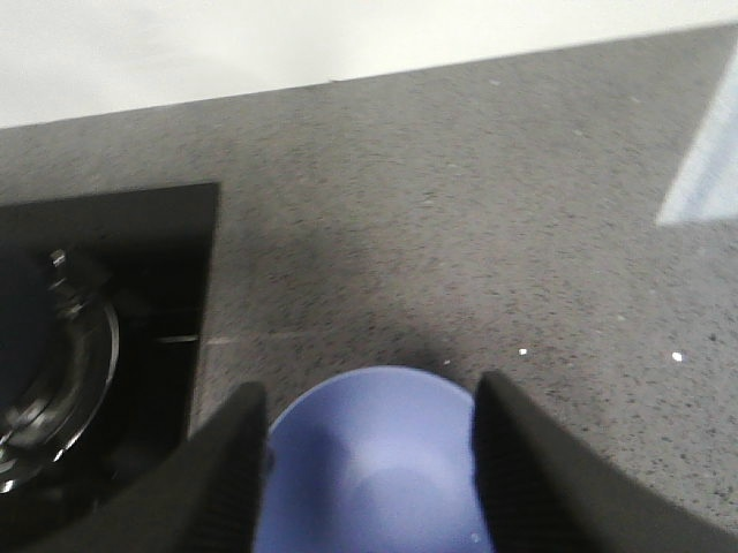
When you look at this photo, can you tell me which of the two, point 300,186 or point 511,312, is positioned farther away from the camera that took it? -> Point 300,186.
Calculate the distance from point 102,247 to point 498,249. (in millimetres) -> ~330 mm.
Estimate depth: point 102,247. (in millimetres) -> ~483 mm.
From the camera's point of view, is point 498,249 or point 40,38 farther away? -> Point 40,38.
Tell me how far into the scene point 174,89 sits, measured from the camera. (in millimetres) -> ~545 mm.
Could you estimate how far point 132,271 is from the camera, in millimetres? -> ~465 mm.
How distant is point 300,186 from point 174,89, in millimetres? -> ~174 mm.
